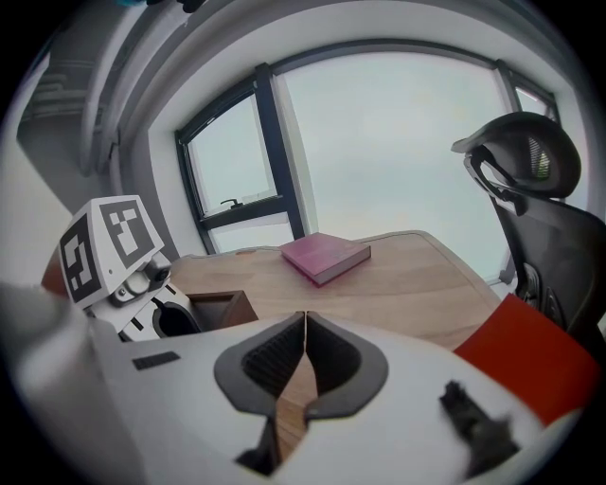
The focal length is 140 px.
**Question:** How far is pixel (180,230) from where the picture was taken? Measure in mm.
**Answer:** 935

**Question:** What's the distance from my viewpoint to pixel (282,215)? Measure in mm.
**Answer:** 910

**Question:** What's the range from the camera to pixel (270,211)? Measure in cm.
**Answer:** 89.3

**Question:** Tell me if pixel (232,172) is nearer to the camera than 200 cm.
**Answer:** yes

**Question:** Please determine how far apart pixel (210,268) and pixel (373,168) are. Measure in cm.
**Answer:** 93.3

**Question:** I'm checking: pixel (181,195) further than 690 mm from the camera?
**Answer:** yes

